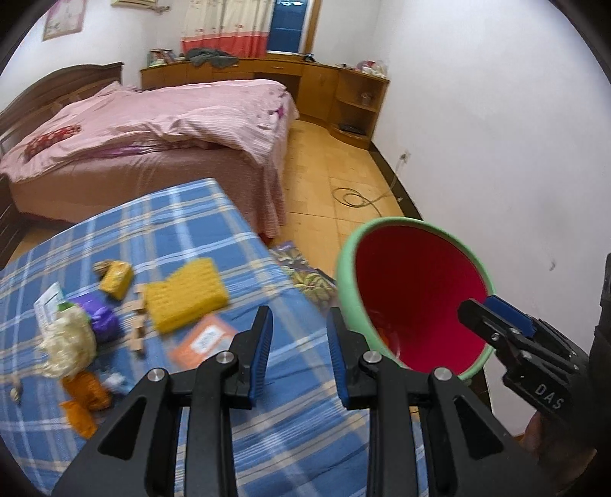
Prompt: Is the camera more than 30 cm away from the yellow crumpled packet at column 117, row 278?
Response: no

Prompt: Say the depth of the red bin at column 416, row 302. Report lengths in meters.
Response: around 0.408 m

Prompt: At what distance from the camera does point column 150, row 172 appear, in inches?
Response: around 26.3 in

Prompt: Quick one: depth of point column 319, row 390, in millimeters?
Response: around 172 mm

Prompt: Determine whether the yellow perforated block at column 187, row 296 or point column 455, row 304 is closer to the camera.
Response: the yellow perforated block at column 187, row 296

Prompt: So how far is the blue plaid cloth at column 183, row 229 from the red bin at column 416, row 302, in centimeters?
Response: around 41.6 cm

